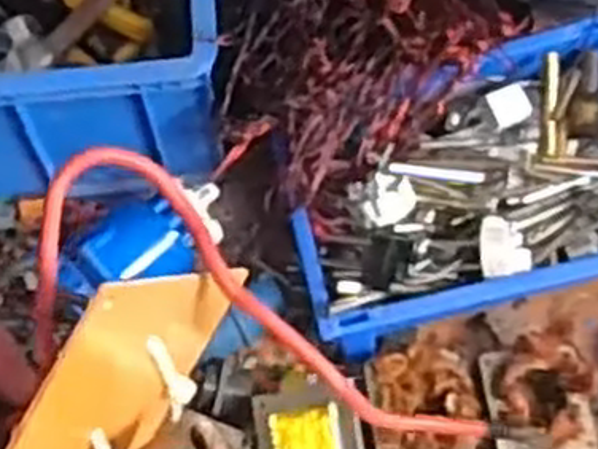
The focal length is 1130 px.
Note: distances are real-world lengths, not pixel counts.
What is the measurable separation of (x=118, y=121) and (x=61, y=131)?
43 millimetres

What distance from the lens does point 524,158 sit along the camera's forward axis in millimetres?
898

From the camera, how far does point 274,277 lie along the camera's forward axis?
2.926ft

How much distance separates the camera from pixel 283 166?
86.7 cm

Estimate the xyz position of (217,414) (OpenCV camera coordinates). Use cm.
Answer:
(-6.0, 14.1, 86.6)

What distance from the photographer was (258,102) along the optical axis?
844 millimetres

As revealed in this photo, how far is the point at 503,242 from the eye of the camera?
2.778ft

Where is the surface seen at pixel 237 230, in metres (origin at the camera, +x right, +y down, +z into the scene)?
(-0.051, 0.004, 0.972)

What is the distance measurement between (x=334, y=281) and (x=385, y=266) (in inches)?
2.03

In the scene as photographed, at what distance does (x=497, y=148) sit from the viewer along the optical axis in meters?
0.899

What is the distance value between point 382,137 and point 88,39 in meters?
0.278

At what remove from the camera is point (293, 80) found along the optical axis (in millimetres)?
831

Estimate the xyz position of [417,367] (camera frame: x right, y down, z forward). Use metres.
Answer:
(0.089, 0.107, 0.856)

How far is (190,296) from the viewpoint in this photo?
12.57 inches

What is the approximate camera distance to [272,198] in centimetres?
87.9

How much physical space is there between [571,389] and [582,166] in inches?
7.07
